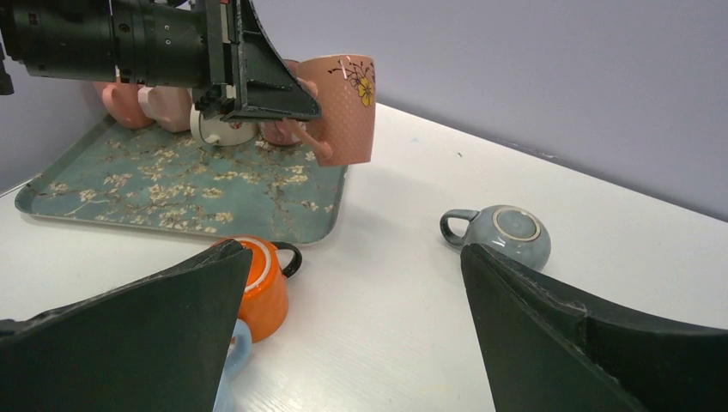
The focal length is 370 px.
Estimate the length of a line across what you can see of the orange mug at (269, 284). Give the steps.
Real span ≈ 10.2 cm
Opposite edges: (268, 241), (272, 334)
Apparent span = √((272 − 268)² + (334 − 241)²) = 93 px
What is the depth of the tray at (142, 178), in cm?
56.4
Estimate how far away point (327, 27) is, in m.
0.731
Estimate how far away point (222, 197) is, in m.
0.536
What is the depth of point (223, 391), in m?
0.307
